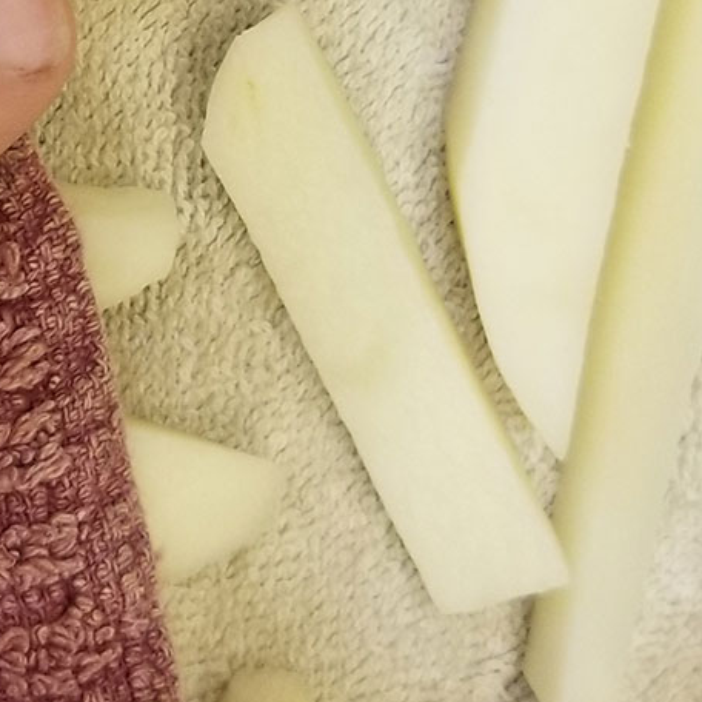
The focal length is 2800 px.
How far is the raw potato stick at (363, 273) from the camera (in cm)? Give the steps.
Endpoints: (233, 41), (511, 600)
Physical span ~ 5.0 cm
Span in pixels = sqrt((511 - 233)**2 + (600 - 41)**2) = 624 px
Distance = focal length * physical span / span in pixels = 2800 * 5.0 / 624 = 22.4 cm
